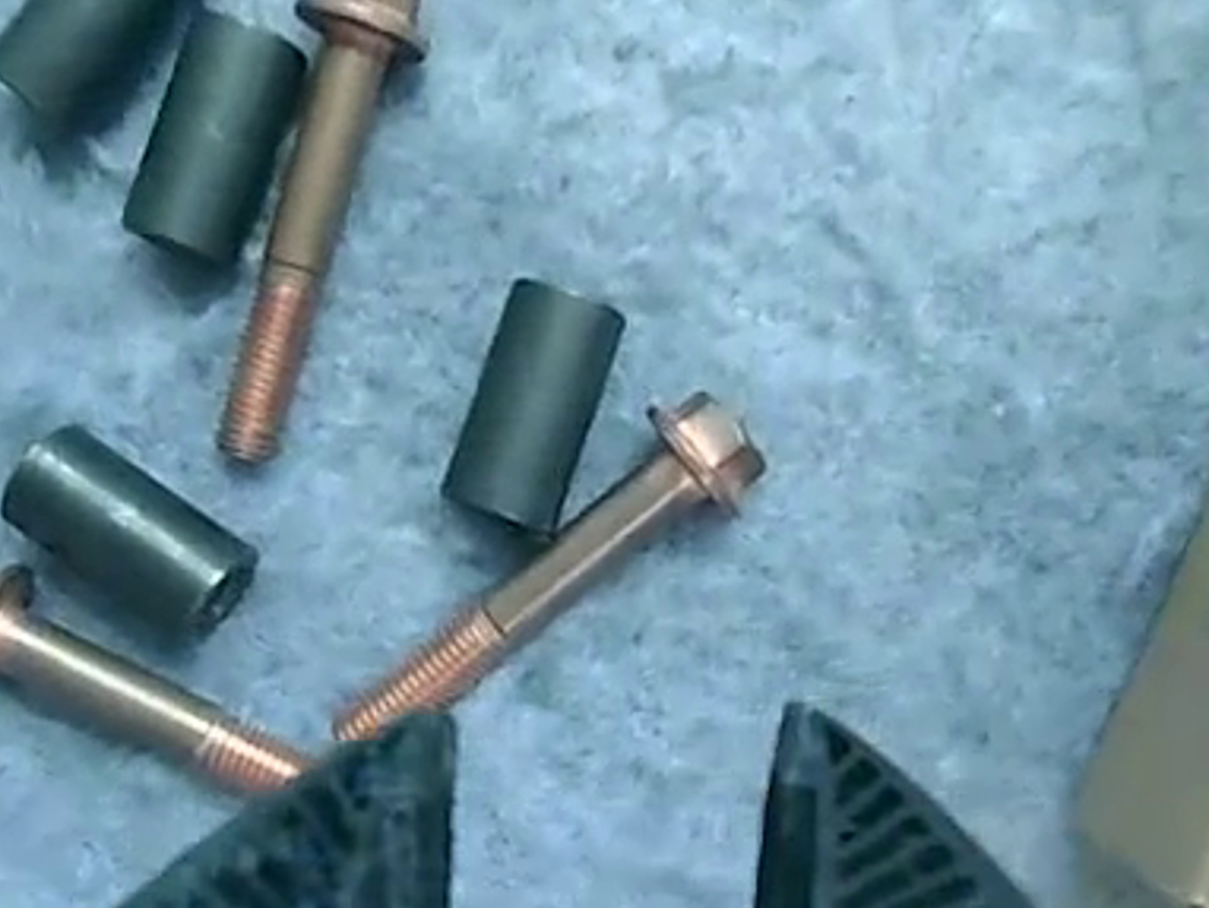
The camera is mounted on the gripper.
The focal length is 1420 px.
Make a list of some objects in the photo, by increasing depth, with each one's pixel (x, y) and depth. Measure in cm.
- copper flange bolt: [704, 457]; 20.1 cm
- dark green cylinder: [549, 362]; 20.3 cm
- dark green cylinder: [118, 529]; 20.6 cm
- dark green cylinder: [232, 93]; 20.8 cm

